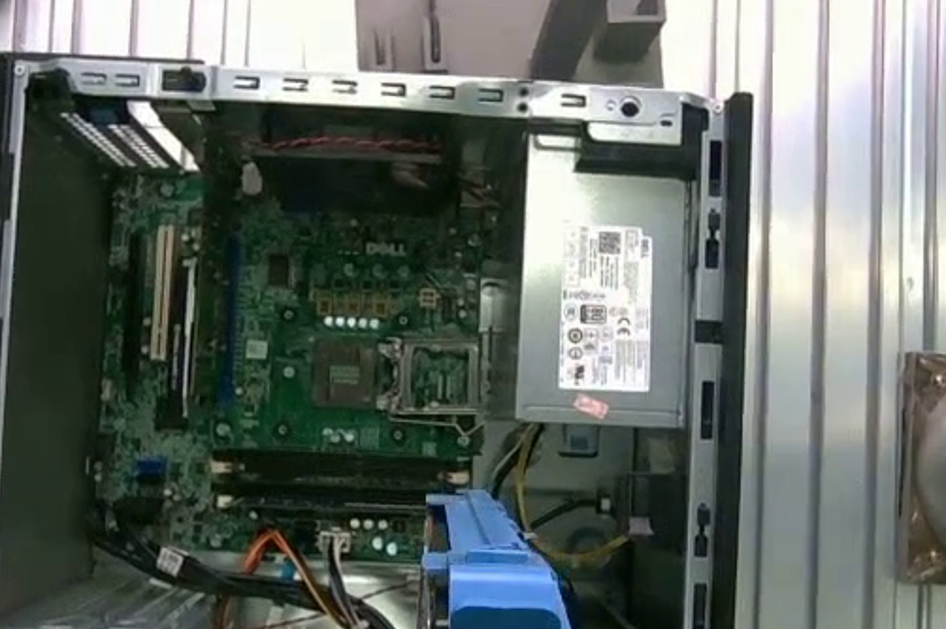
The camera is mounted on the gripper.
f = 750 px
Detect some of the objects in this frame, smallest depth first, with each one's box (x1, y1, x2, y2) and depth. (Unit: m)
green motherboard: [94, 177, 494, 559], 0.486 m
gray plastic part: [558, 424, 599, 458], 0.499 m

